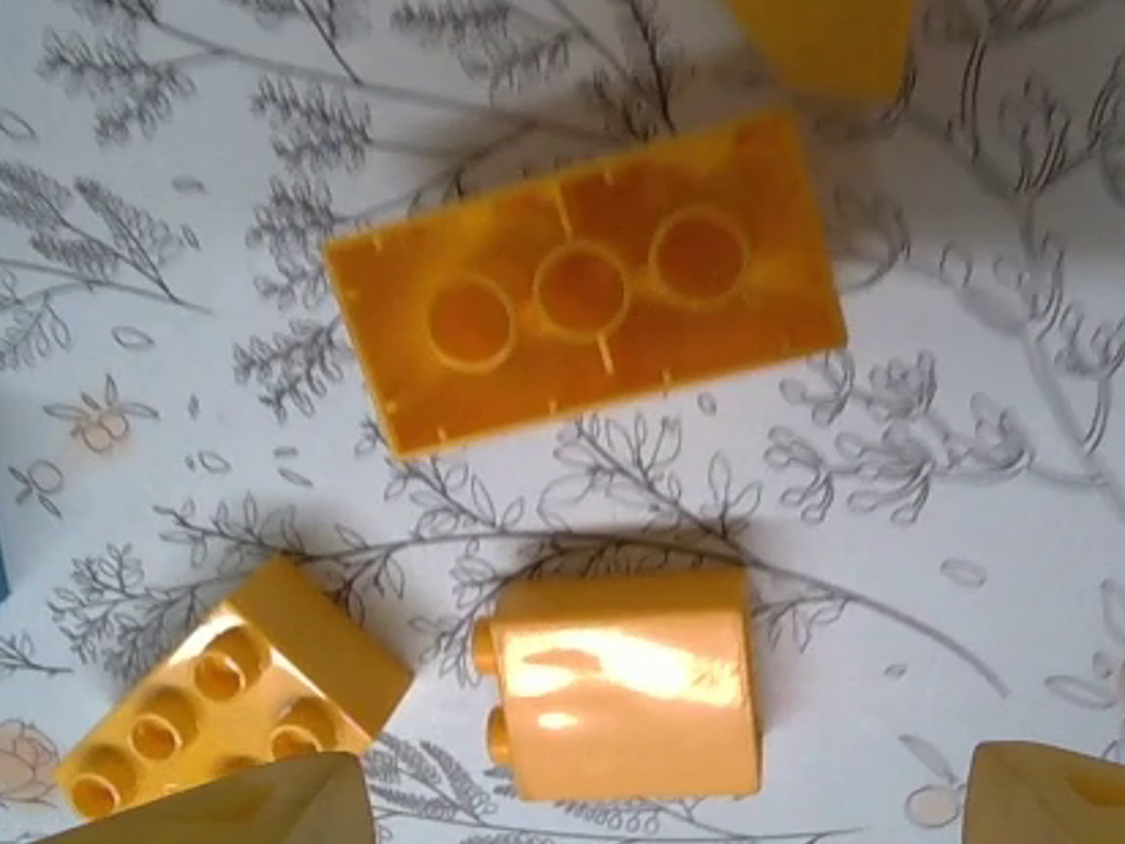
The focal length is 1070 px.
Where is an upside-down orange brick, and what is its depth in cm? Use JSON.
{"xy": [581, 284], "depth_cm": 14.1}
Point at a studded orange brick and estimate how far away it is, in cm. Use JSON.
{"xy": [227, 722], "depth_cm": 16.3}
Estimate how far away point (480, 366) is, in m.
0.144
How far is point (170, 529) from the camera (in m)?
0.179
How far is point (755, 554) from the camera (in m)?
0.169
